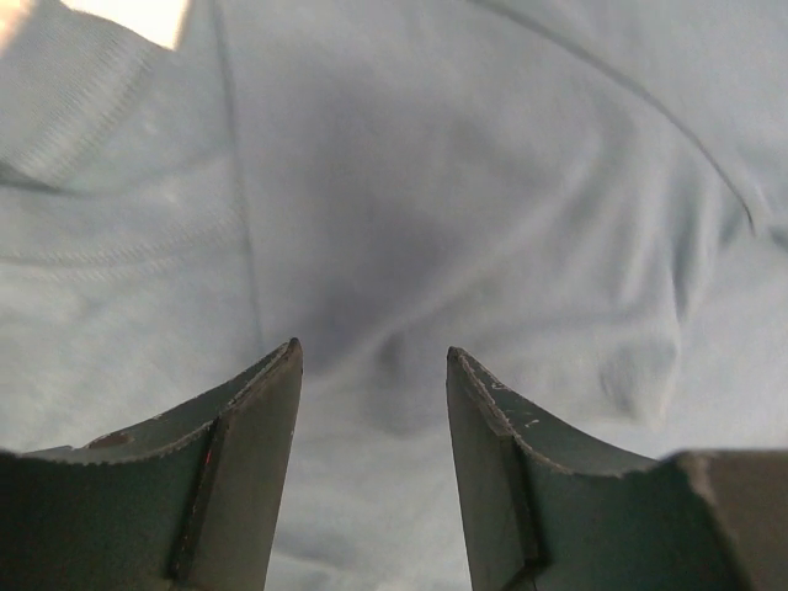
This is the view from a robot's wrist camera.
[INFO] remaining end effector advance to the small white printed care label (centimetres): 7
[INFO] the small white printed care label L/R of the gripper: left
